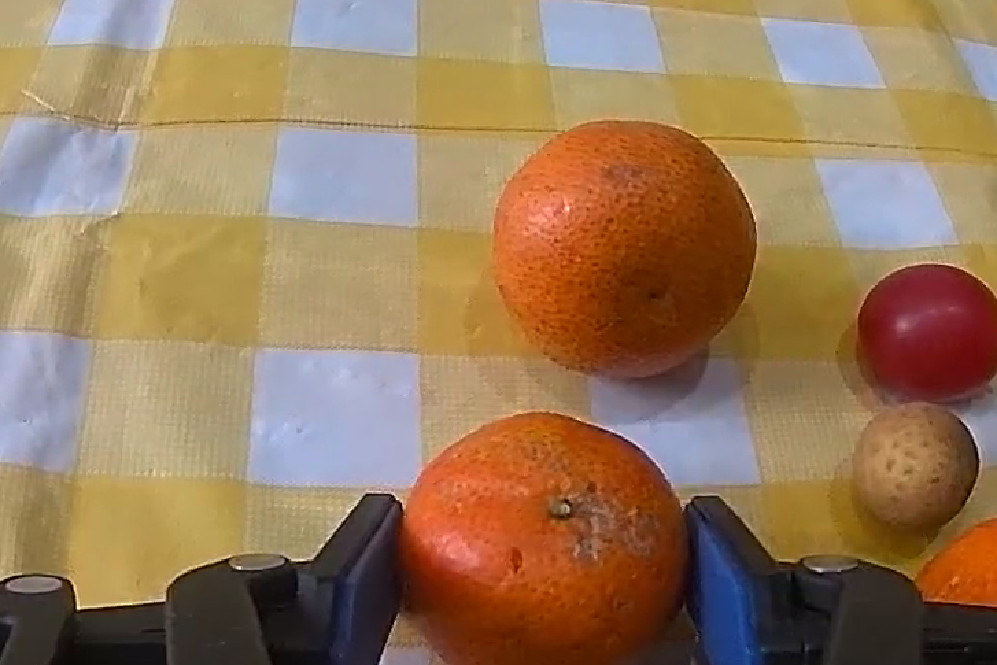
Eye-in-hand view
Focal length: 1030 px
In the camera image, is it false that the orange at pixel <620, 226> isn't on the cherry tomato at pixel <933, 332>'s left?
yes

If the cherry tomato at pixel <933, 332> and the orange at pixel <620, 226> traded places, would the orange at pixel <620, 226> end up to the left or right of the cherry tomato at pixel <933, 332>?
right

